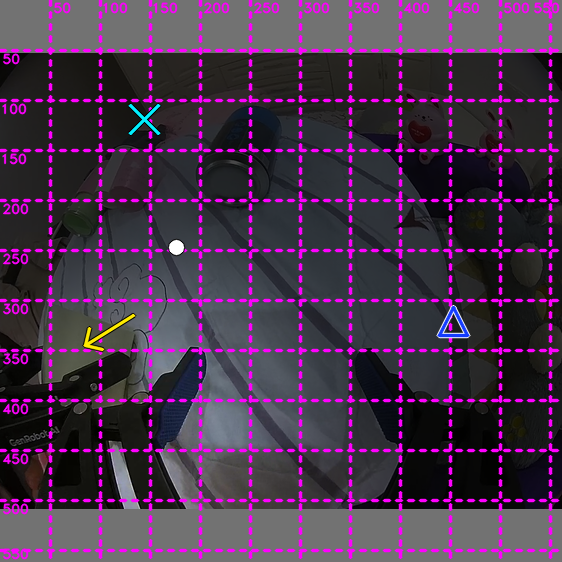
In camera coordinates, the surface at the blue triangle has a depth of 0.40 m.
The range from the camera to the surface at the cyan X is 2.39 m.
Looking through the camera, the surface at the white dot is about 0.20 m away.
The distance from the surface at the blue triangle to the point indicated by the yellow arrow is 0.59 m.
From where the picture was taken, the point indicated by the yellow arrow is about 0.11 m away.
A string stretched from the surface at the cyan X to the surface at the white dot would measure 3.81 m.
